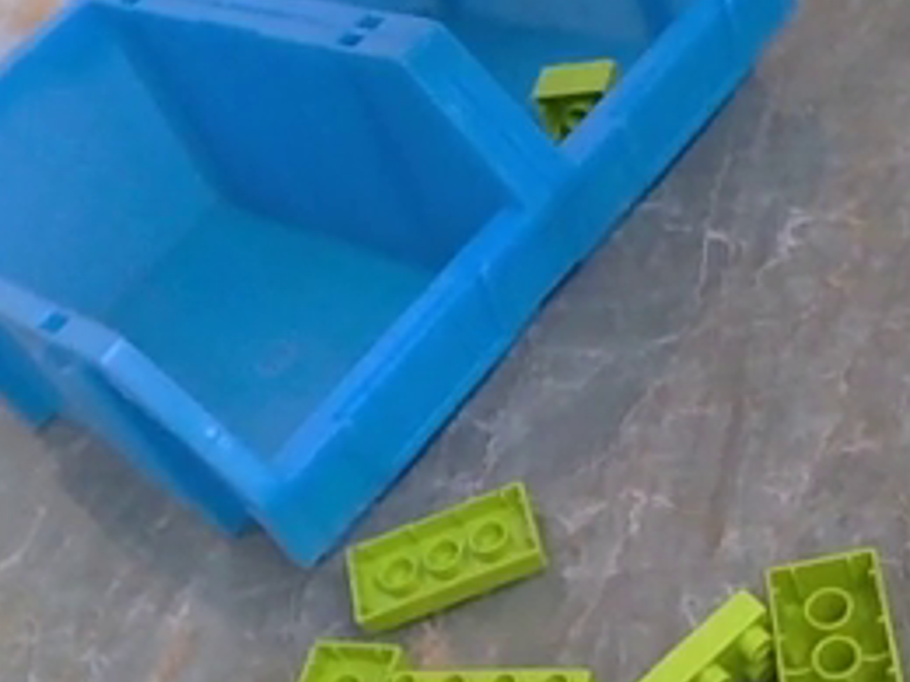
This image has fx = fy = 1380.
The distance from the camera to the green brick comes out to 18 in.
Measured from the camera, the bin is 18 in away.
